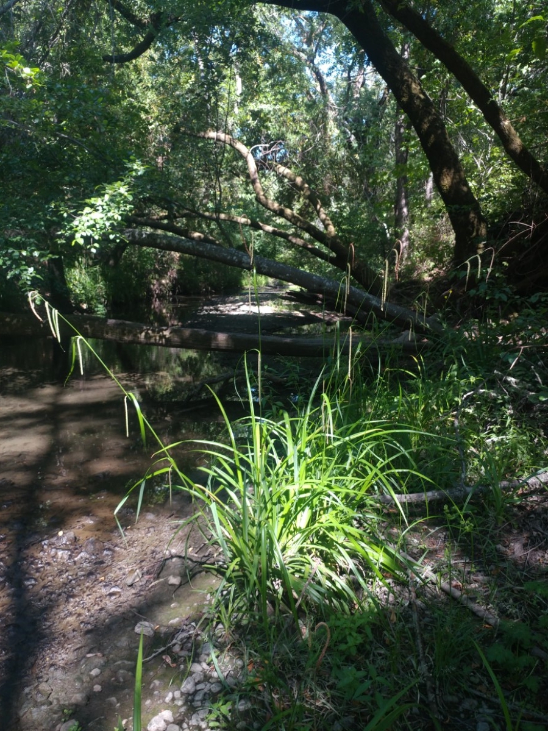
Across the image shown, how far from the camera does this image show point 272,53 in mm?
8555

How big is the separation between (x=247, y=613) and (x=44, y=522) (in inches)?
68.4

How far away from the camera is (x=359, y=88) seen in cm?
1652

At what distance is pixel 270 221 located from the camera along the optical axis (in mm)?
11641

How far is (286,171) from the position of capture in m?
8.60

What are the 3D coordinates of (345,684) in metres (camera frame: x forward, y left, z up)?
(1.77, -0.23, -1.05)

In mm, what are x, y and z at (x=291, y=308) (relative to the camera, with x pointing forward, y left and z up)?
(11133, -366, 1174)

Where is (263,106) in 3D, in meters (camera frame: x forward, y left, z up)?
(9.90, 0.20, 4.77)

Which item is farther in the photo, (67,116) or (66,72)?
(66,72)

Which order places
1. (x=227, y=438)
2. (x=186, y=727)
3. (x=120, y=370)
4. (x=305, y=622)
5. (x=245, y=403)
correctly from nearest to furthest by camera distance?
(x=186, y=727), (x=305, y=622), (x=227, y=438), (x=245, y=403), (x=120, y=370)

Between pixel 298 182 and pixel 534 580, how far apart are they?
7406mm

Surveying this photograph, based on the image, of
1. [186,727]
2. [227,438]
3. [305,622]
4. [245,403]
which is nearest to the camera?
[186,727]

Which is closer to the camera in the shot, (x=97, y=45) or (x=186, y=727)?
(x=186, y=727)

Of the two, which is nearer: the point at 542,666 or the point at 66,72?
the point at 542,666

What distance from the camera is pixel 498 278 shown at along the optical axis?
4902 millimetres

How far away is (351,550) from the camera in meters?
2.32

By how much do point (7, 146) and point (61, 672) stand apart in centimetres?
549

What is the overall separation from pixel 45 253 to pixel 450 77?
639cm

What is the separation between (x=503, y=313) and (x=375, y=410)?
2348 mm

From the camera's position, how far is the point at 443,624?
1996 millimetres

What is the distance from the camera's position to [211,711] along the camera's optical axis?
71.5 inches

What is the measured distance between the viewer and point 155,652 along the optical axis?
83.7 inches

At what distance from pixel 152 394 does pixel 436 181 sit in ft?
13.4
